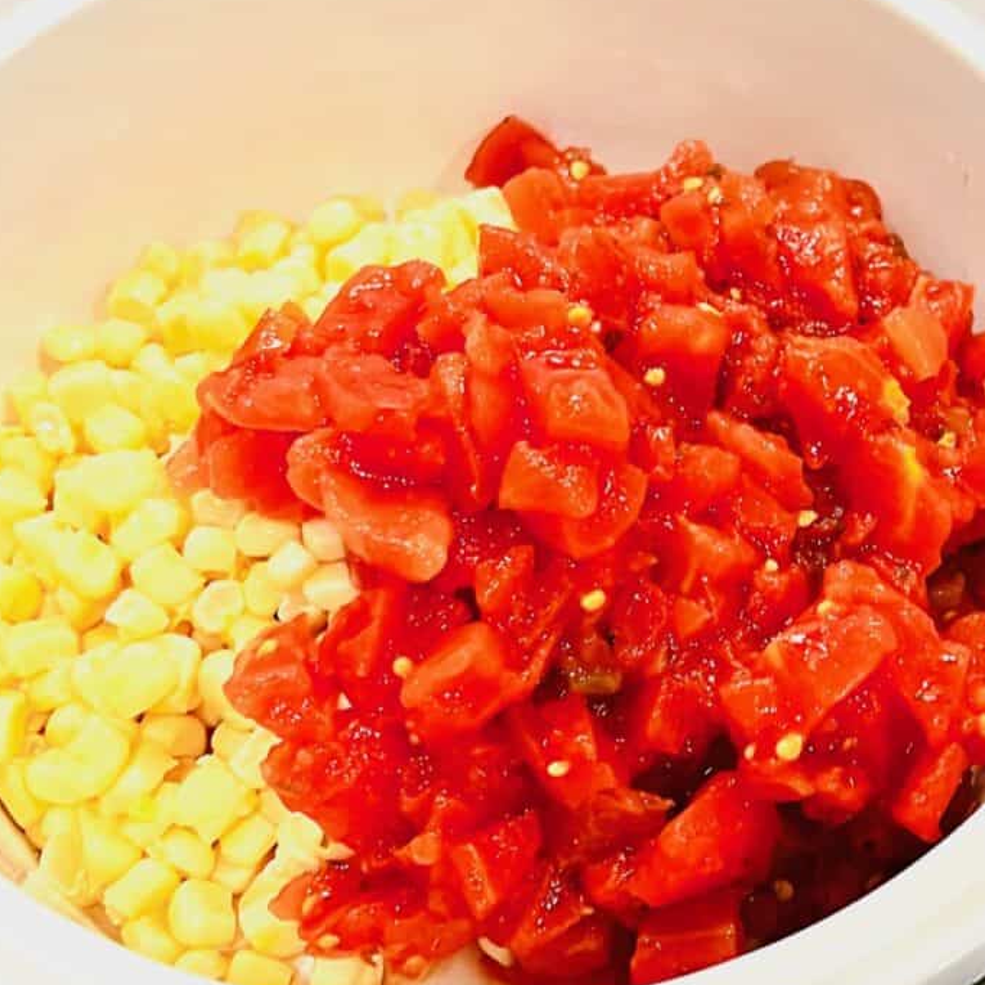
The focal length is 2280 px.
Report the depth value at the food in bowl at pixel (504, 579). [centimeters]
Depth: 26.5 cm.

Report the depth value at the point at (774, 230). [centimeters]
Depth: 29.8 cm.

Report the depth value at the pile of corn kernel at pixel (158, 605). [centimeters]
Depth: 29.3 cm.

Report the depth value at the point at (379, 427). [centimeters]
Depth: 26.8 cm.

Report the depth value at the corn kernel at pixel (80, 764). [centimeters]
Depth: 28.3 cm.

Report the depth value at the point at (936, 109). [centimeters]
Depth: 30.1 cm.

